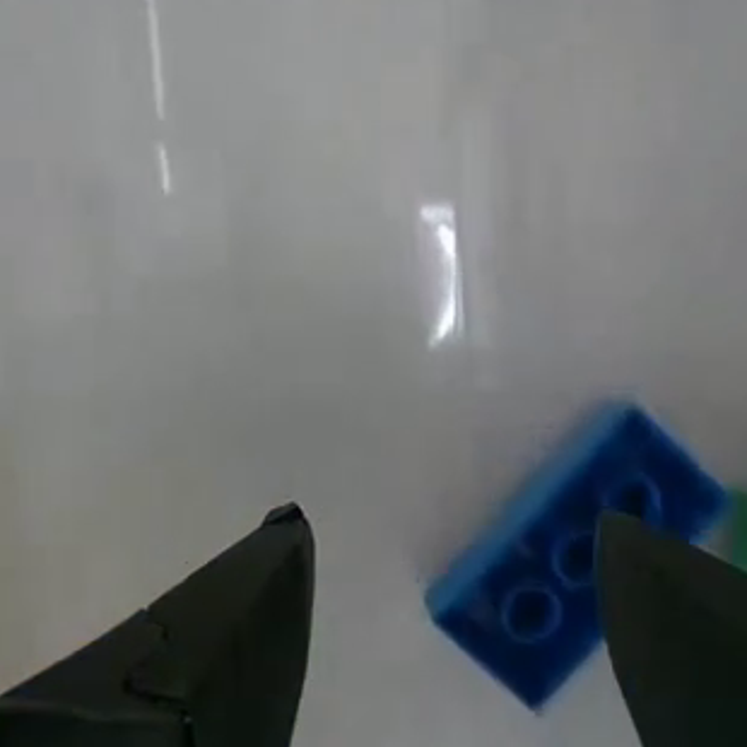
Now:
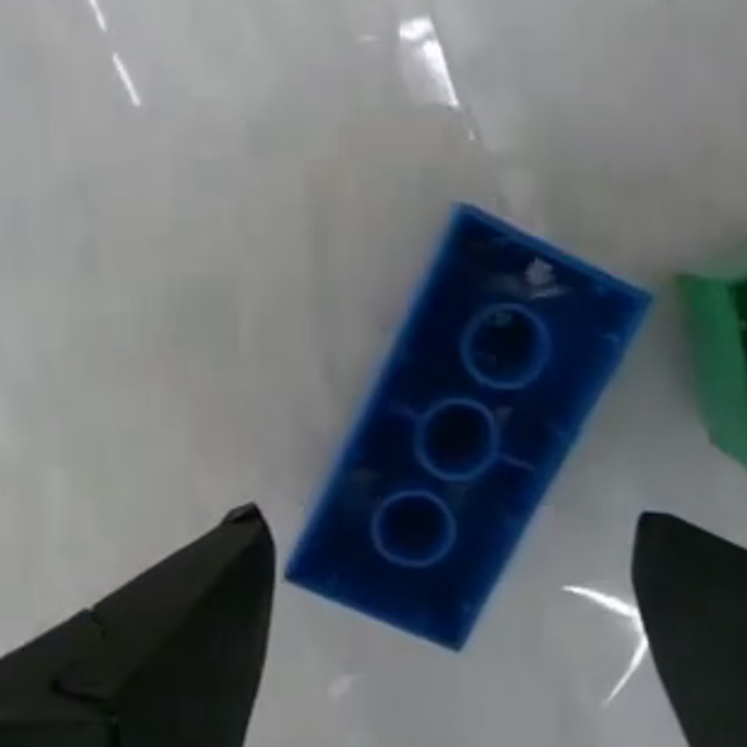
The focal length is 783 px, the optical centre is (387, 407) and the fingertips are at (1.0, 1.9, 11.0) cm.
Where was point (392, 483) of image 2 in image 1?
[525, 578]
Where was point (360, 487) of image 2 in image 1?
[504, 576]
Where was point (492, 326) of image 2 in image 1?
[625, 491]
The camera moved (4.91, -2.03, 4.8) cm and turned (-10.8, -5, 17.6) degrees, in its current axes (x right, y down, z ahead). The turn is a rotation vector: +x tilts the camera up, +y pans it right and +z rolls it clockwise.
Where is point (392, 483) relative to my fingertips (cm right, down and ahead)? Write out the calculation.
Match in image 1: (525, 578)
Lens distortion: small
Corrected for the turn = (525, 578) rotated by (10.8, 5, -17.6) degrees = (616, 372)
Parallax in x = 616 - 392 = 224 px
Pixels from centre = 616 - 387 = 229 px
Depth = (focal length * move right - pixels from centre * move ahead) / parallax = (783 * 4.91 - 229 * 4.8) / 224 = (3844.53 - 1099.2) / 224 = 2745.33 / 224 = 12.3 cm
Right of the camera = (x - centre x) * depth / focal length = (392 - 387) * 12.3 / 783 = 0.1 cm
Down from the camera = (y - centre y) * depth / focal length = (483 - 407) * 12.3 / 783 = 1.2 cm
Offset = (right, down, depth) - fingertips = (0.1, 1.2, 12.3) - (1.0, 1.9, 11.0) = (-0.9, -0.7, 1.3) cm
Between the fingers? maybe
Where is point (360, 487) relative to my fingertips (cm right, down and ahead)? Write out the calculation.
Match in image 1: (504, 576)
Lens distortion: small
Corrected for the turn = (504, 576) rotated by (10.8, 5, -17.6) degrees = (595, 376)
Parallax in x = 595 - 360 = 235 px
Pixels from centre = 595 - 387 = 208 px
Depth = (focal length * move right - pixels from centre * move ahead) / parallax = (783 * 4.91 - 208 * 4.8) / 235 = (3844.53 - 998.4) / 235 = 2846.13 / 235 = 12.1 cm
Right of the camera = (x - centre x) * depth / focal length = (360 - 387) * 12.1 / 783 = -0.4 cm
Down from the camera = (y - centre y) * depth / focal length = (487 - 407) * 12.1 / 783 = 1.2 cm
Offset = (right, down, depth) - fingertips = (-0.4, 1.2, 12.1) - (1.0, 1.9, 11.0) = (-1.4, -0.7, 1.1) cm
Between the fingers? maybe
